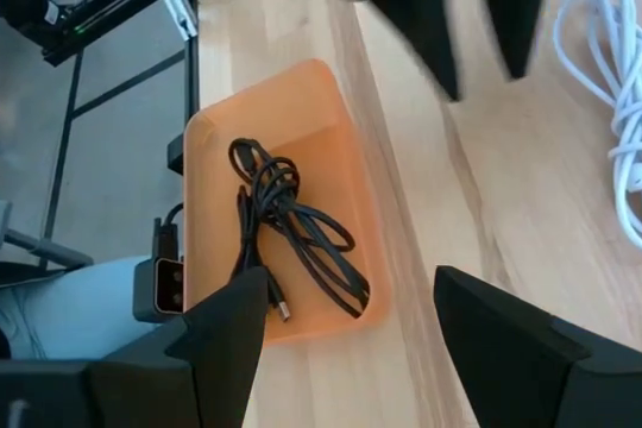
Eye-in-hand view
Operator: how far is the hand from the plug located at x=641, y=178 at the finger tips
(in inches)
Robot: The plug located at x=641, y=178 is 7.3 in away.
